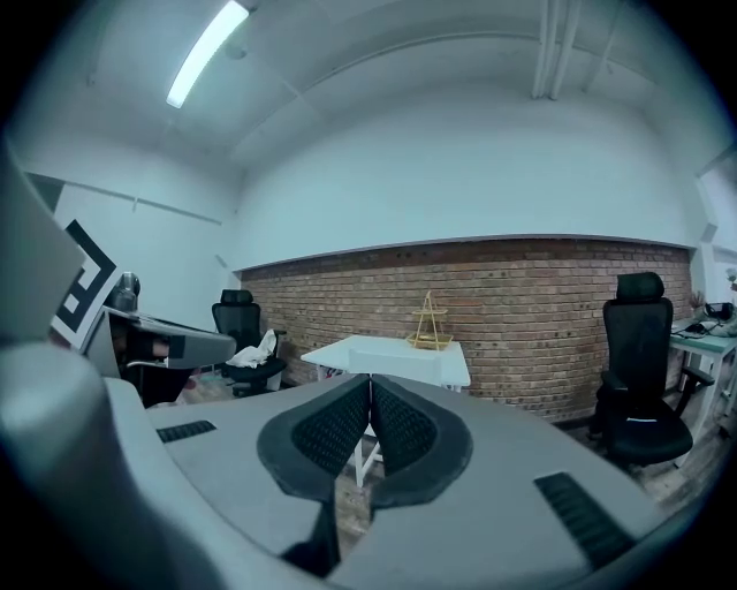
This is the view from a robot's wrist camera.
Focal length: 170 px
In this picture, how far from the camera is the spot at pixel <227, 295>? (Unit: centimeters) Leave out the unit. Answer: 148.6
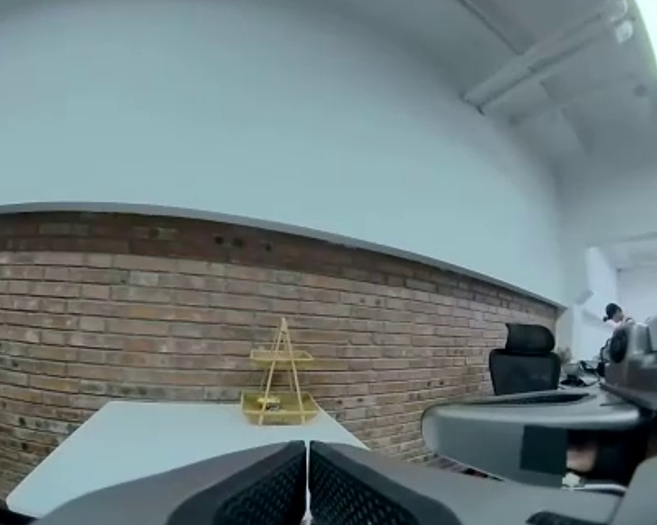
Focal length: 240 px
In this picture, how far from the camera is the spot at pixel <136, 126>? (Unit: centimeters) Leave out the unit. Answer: 70.6
